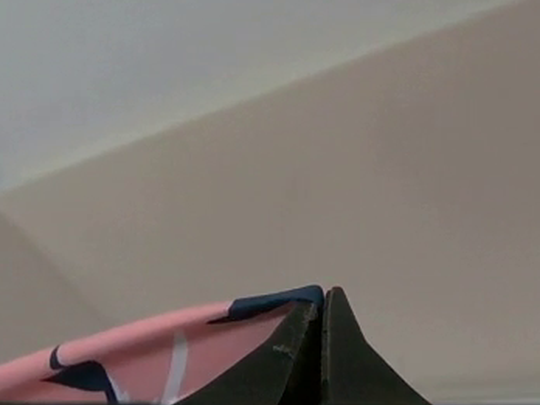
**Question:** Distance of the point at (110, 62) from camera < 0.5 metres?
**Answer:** no

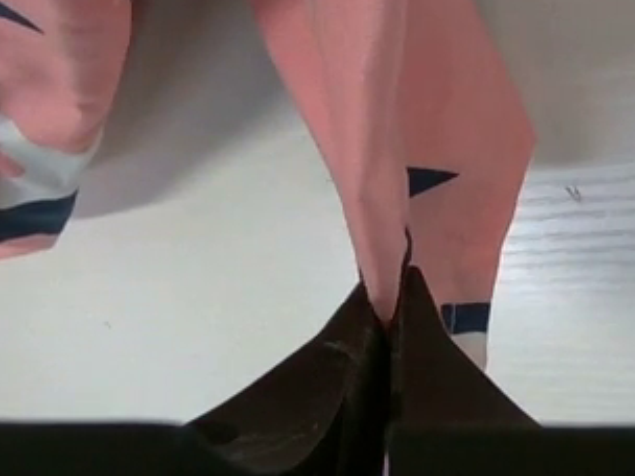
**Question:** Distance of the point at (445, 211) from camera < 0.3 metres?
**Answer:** yes

